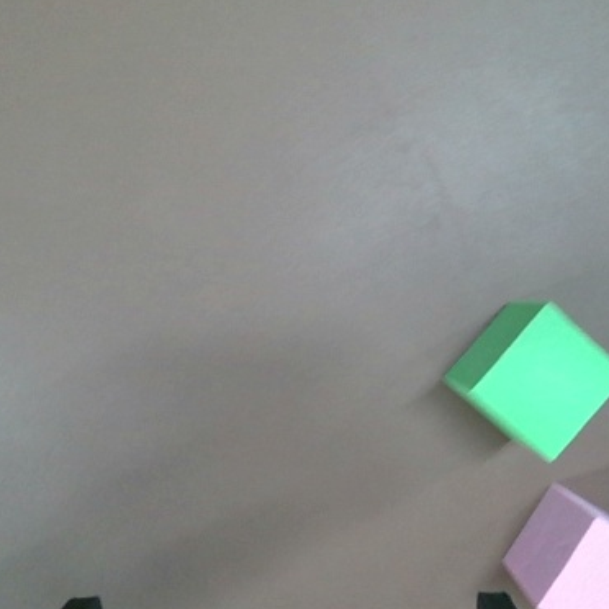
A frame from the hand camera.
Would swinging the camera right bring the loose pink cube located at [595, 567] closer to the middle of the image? yes
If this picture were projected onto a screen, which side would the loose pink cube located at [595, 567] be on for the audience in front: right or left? right
